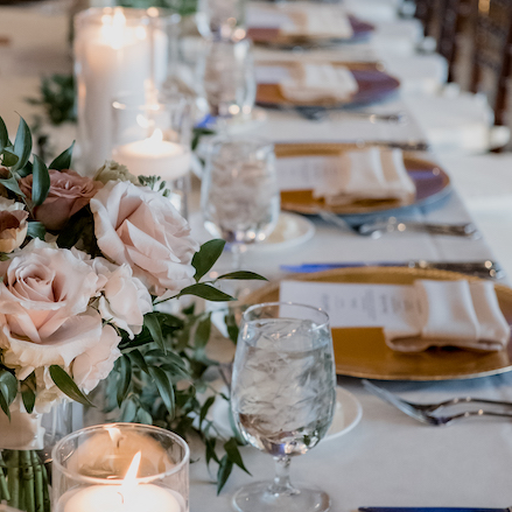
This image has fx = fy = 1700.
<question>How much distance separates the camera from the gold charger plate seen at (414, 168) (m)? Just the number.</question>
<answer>2.960</answer>
